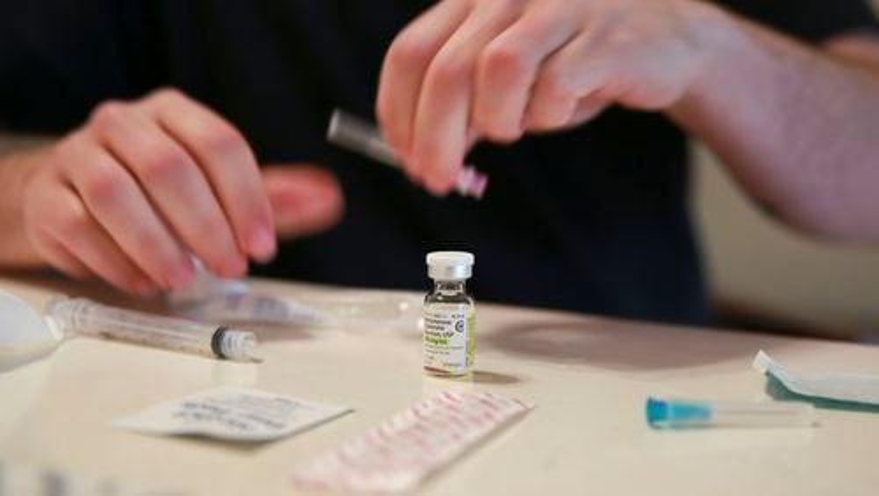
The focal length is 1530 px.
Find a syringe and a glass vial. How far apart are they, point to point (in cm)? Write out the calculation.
Syringe: at (150, 329), depth ~ 49.2 cm
Glass vial: at (449, 315), depth ~ 45.0 cm
Gap across the image ~ 9.6 cm
Depth gap = 49.2 - 45.0 = 4.2 cm
Straight-line distance = sqrt(gap across the image**2 + depth gap**2) = sqrt(9.6**2 + 4.2**2) = 10.5 cm
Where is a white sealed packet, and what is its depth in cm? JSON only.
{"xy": [232, 415], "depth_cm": 41.0}
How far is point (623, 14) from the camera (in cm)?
51.3
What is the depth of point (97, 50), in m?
0.728
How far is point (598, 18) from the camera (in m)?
0.504
